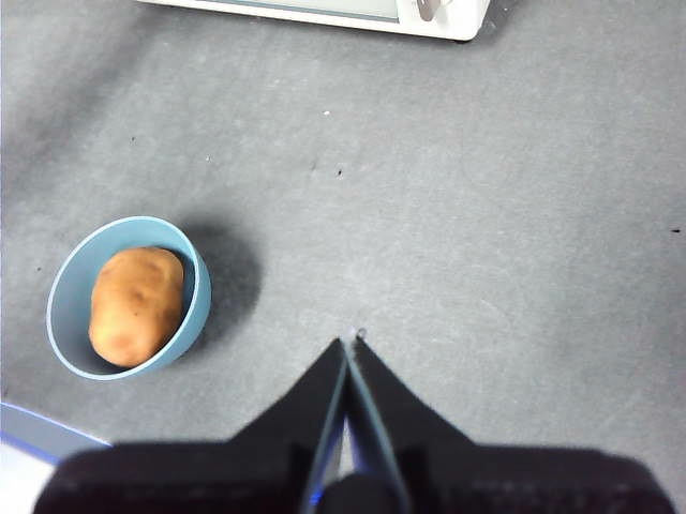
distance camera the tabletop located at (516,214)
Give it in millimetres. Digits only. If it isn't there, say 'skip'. 358
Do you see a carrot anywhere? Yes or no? No
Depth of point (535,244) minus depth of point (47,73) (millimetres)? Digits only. -180
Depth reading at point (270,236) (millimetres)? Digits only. 398
